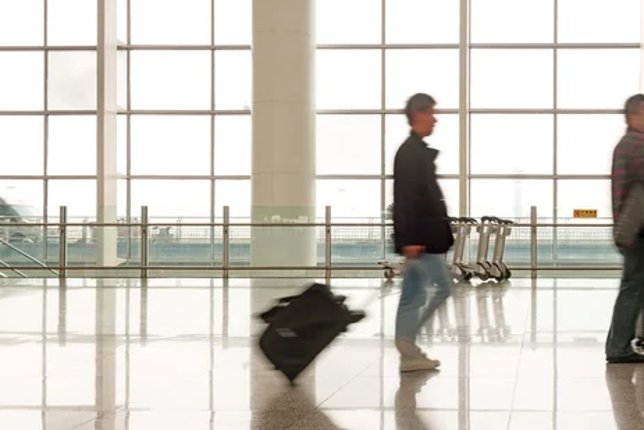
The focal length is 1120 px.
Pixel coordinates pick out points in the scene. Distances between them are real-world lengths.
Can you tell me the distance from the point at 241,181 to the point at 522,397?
19.1 meters

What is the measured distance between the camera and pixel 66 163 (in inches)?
993

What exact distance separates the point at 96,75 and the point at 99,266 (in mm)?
5831

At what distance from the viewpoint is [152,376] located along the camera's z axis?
6.75 meters

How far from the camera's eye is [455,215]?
2364 cm

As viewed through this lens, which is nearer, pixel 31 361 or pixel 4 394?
pixel 4 394

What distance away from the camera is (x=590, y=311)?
1191 centimetres

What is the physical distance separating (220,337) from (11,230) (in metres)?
13.0

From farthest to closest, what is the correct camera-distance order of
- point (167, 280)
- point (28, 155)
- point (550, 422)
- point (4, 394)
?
point (28, 155) → point (167, 280) → point (4, 394) → point (550, 422)

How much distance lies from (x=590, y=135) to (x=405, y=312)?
17875mm

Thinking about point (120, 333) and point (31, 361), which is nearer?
point (31, 361)

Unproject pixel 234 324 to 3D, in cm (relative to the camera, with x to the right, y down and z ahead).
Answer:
(-81, 102, 1038)

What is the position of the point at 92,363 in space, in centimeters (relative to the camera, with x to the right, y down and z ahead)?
(-150, 98, 737)

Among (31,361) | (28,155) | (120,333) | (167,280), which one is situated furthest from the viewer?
(28,155)

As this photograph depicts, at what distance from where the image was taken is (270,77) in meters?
23.2

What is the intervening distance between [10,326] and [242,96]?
14831 mm

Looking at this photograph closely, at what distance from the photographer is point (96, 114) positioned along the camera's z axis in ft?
81.0

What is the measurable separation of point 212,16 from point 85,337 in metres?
16.5

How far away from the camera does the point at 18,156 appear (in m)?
25.3

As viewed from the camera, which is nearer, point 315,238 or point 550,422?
point 550,422

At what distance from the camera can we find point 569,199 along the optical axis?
23.9m

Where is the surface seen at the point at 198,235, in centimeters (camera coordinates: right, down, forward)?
(-236, 40, 2141)

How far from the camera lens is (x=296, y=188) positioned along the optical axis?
23453 millimetres
